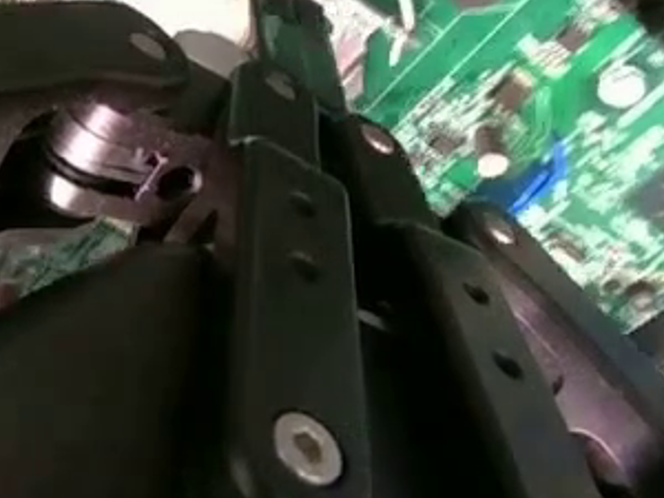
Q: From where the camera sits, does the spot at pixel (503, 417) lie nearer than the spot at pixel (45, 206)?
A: Yes
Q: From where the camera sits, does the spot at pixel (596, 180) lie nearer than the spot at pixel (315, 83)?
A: No
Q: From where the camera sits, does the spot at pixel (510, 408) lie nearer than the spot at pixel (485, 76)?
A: Yes
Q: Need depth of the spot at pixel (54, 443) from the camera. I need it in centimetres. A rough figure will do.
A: 7
